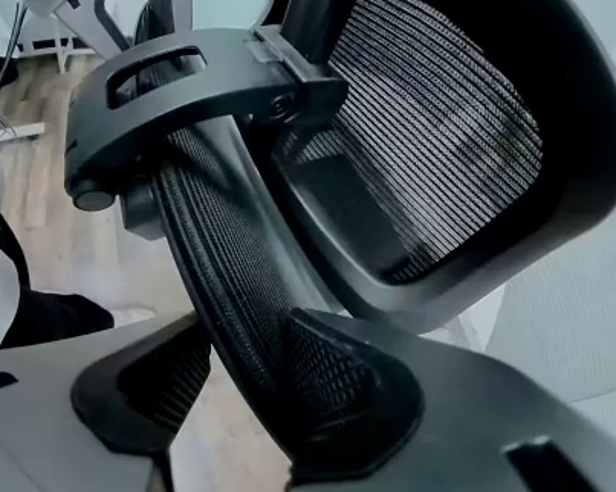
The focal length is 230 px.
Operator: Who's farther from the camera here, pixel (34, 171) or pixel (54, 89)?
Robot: That's pixel (54, 89).
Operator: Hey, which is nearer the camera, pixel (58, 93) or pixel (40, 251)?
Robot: Pixel (40, 251) is in front.
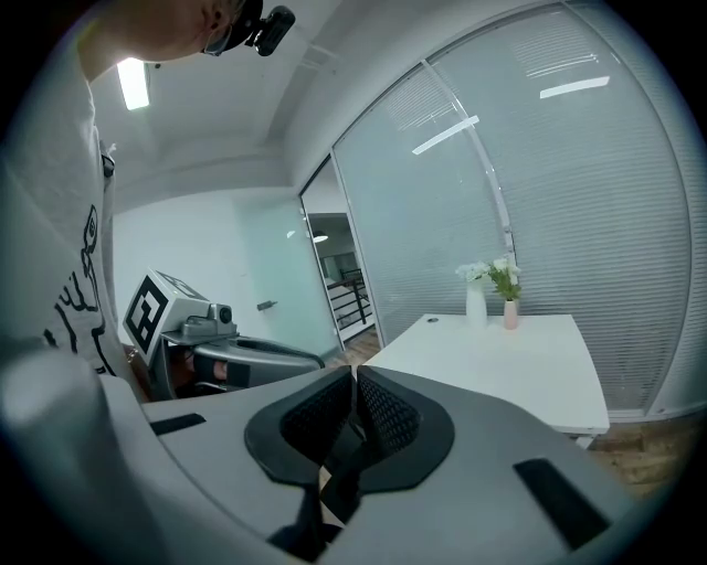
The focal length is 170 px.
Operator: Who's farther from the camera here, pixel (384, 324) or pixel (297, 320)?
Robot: That's pixel (297, 320).
